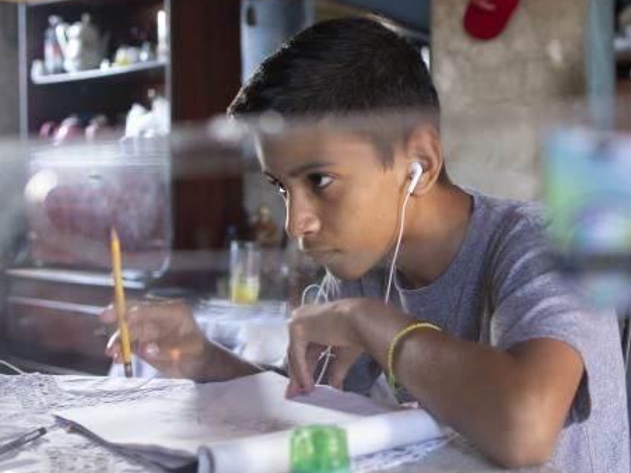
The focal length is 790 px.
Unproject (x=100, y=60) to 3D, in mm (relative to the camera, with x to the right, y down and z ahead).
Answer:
(-932, -770, 3582)

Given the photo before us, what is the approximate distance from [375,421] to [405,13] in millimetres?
3107

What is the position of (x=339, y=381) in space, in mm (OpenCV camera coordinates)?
(28, 158, 869)

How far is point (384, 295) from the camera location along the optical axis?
1.09m

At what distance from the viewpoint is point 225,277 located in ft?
9.91

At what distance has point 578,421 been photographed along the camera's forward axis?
0.75 metres

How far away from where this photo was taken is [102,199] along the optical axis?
10.7 feet

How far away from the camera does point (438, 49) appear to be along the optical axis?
276 centimetres

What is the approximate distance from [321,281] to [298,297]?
1.32ft

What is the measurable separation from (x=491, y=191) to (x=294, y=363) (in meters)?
1.88

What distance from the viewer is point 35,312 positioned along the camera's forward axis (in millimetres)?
3090

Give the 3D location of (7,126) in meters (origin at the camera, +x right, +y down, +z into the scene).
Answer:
(-1.49, -0.54, 4.04)

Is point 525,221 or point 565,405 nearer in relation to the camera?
point 565,405

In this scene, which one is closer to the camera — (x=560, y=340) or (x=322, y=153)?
(x=560, y=340)

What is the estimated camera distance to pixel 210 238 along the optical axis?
3.25 metres

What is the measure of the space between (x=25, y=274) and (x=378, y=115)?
262cm

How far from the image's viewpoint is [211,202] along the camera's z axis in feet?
10.9

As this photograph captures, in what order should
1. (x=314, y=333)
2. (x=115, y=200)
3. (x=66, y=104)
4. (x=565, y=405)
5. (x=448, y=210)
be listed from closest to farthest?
(x=565, y=405)
(x=314, y=333)
(x=448, y=210)
(x=115, y=200)
(x=66, y=104)

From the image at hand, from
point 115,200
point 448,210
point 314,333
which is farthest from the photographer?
point 115,200

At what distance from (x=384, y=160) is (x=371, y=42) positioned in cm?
15

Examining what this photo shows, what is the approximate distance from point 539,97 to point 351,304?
1912mm

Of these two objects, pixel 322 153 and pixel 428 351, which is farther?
pixel 322 153

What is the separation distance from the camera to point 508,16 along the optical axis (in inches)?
100
